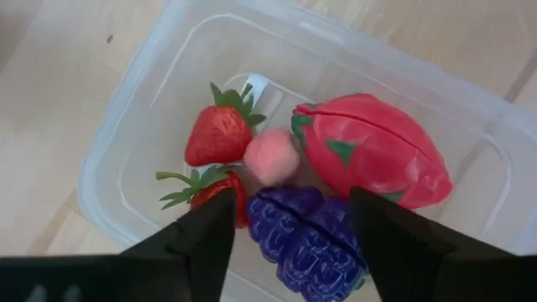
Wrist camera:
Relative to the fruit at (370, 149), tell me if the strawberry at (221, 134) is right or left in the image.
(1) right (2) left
2
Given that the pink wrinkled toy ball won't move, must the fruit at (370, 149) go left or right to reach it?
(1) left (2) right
1
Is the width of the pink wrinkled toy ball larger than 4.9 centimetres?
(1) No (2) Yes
1
